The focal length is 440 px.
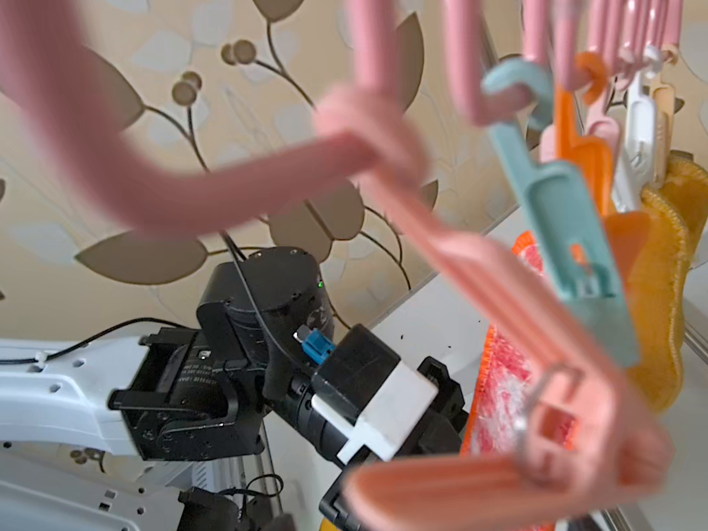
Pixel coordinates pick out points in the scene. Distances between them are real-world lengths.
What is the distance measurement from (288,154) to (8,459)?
47.4 cm

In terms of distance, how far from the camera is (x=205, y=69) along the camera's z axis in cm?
61.9

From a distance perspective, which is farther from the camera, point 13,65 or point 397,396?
point 397,396

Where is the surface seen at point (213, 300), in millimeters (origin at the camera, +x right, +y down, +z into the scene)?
(-77, 19, 267)

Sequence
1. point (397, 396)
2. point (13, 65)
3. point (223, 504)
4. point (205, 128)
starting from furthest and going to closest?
point (205, 128)
point (223, 504)
point (397, 396)
point (13, 65)

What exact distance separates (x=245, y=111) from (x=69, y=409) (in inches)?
17.12

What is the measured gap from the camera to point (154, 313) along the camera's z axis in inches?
28.50

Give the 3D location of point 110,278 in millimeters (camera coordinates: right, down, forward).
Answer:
(-334, 20, 688)

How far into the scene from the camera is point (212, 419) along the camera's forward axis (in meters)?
0.303

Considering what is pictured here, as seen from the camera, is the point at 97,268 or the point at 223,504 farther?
the point at 97,268

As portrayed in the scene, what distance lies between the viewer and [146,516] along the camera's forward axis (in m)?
0.453

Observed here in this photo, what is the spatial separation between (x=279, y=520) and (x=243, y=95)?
2.037ft

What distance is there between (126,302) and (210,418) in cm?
46.8

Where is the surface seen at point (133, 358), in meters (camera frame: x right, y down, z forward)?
(-0.149, 0.061, 0.333)

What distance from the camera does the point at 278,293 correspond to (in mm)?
265

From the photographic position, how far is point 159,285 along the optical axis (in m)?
0.710

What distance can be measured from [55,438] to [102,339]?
0.067 meters

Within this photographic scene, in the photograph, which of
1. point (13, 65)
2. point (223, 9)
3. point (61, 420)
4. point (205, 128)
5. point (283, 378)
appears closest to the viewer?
point (13, 65)

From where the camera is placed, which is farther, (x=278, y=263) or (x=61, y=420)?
(x=61, y=420)

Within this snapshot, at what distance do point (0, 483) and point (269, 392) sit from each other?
278 millimetres

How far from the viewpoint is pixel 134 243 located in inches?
26.74

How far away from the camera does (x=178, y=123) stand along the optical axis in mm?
635

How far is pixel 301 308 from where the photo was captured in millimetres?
267
